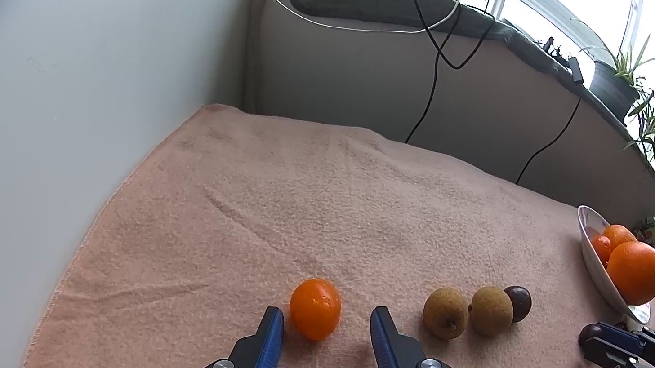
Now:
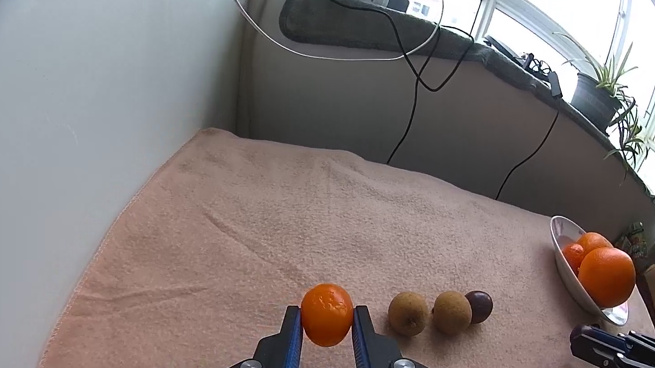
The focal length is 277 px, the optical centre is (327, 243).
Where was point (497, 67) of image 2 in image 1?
[519, 48]
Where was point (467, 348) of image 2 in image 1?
[504, 350]
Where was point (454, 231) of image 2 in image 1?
[485, 218]
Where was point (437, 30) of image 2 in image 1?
[457, 6]
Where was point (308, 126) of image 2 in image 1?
[320, 103]
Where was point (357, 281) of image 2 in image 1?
[385, 275]
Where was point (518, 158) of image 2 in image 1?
[539, 143]
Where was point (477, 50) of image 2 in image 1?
[499, 29]
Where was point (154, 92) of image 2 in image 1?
[150, 62]
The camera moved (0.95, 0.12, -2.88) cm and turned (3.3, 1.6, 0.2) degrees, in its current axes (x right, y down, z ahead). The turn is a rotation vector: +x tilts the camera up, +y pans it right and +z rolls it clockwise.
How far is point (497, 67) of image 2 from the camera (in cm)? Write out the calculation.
Match in image 1: (519, 48)
Lens distortion: too large to triangulate
Depth: about 31.2 cm
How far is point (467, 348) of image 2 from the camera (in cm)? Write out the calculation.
Match in image 1: (504, 350)
Lens distortion: too large to triangulate
Depth: about 16.4 cm
